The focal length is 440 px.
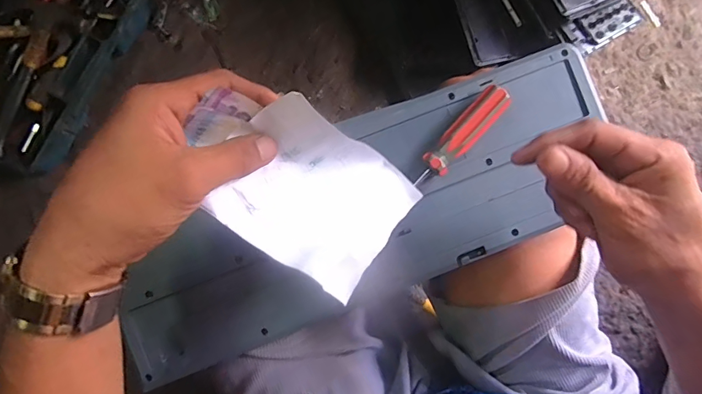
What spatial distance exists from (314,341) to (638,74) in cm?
84.6

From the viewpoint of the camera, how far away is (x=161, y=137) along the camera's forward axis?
0.220 metres

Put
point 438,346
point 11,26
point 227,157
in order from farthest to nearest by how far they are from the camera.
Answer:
point 11,26, point 438,346, point 227,157

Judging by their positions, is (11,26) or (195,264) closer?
(195,264)

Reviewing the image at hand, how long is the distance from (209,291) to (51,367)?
171 mm

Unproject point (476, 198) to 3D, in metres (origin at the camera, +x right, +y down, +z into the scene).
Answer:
(0.108, 0.002, 0.378)

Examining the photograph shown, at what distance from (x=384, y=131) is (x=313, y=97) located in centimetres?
52.0

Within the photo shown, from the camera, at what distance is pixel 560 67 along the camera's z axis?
0.371 m

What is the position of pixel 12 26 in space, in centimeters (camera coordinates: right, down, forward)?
(-58.9, -29.6, 76.7)

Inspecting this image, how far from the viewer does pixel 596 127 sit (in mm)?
251

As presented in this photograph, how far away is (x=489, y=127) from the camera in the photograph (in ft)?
1.195

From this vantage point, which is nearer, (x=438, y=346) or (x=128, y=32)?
(x=438, y=346)

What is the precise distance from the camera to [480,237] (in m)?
0.378

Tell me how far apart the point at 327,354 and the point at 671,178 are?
0.305 m

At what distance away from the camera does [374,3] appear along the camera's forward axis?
0.833 m

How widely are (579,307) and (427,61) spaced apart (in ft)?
1.782

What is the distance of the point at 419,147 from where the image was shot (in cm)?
36.8

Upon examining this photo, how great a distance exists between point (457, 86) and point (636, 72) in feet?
2.297

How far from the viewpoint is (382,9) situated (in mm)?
830

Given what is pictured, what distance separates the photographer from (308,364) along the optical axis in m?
0.397

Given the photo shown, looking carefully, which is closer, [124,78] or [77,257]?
[77,257]

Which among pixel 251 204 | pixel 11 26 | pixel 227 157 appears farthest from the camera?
pixel 11 26

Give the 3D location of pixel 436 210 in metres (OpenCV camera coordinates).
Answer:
(0.074, 0.012, 0.385)
